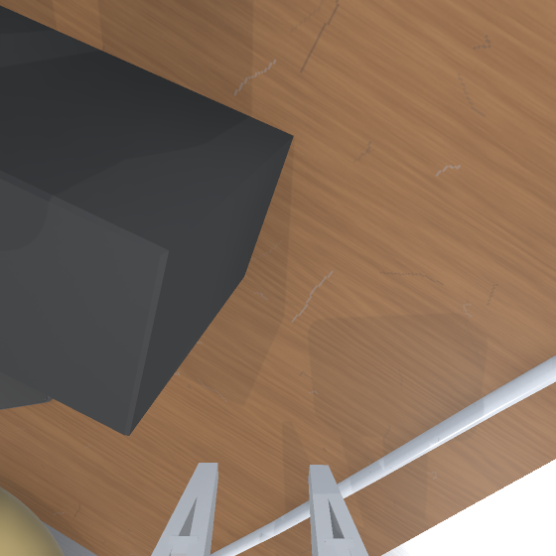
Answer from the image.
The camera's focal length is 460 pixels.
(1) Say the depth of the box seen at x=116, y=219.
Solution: That's 69 millimeters.
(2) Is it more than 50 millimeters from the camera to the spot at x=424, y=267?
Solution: yes
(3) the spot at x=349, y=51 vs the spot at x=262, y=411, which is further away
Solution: Probably the spot at x=262, y=411.
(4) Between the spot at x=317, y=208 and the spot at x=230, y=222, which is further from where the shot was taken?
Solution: The farther one is the spot at x=317, y=208.
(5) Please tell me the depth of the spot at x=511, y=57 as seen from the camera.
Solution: Estimated at 98 millimeters.
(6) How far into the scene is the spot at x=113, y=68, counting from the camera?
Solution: Estimated at 117 millimeters.
